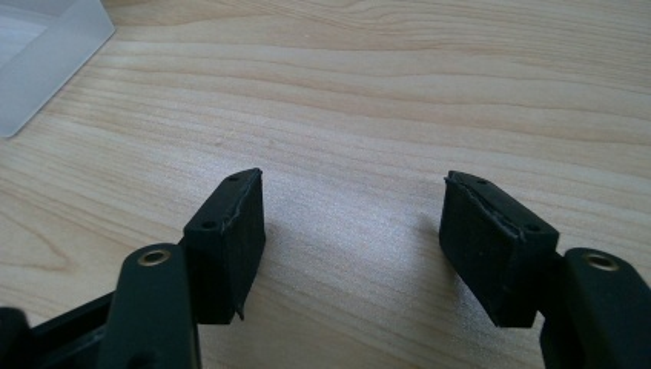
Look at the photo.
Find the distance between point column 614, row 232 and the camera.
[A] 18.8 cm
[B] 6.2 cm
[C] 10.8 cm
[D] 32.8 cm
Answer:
[C] 10.8 cm
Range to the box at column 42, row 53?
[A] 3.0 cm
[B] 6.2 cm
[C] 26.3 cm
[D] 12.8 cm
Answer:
[D] 12.8 cm
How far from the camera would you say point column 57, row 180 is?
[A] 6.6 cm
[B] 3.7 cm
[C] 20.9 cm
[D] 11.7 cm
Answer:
[D] 11.7 cm
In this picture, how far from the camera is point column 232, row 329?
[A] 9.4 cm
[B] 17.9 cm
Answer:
[A] 9.4 cm
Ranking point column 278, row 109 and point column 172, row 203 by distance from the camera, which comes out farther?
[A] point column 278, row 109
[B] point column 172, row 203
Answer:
[A] point column 278, row 109
